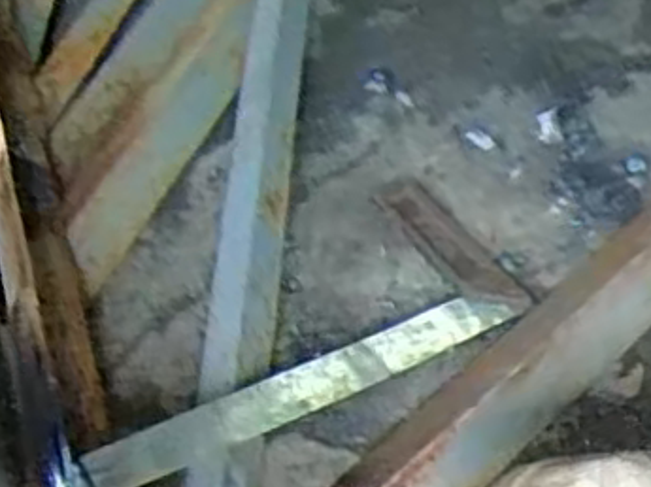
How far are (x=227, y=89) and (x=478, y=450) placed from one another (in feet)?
1.016

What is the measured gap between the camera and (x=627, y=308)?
0.597 meters

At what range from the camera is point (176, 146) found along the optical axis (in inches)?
27.63

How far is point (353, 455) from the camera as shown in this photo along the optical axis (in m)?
0.579

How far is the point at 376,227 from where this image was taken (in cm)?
67.1

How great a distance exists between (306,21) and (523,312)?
27.8 cm

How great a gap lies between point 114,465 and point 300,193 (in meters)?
0.235

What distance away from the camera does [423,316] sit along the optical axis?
1.961 feet

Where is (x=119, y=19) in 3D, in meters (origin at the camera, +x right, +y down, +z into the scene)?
(-0.141, -0.154, 0.791)

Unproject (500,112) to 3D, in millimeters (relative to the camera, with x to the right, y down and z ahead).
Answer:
(111, -83, 721)

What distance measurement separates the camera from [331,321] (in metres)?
0.629

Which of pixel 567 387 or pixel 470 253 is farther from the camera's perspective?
pixel 470 253

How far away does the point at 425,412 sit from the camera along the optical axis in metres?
0.572

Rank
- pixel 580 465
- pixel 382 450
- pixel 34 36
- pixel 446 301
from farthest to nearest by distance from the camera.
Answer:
pixel 34 36 > pixel 446 301 > pixel 382 450 > pixel 580 465

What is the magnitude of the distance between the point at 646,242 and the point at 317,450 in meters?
0.212

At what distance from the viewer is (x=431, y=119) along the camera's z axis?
2.367 ft

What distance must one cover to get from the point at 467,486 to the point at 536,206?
0.189 meters

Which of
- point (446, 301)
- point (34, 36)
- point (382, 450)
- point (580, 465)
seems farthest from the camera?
point (34, 36)

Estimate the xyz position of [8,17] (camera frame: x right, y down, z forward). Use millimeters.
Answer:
(-199, -141, 723)

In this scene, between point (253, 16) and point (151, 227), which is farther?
point (253, 16)

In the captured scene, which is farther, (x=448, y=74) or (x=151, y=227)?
(x=448, y=74)

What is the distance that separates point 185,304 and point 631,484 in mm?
287

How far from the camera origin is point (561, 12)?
779mm
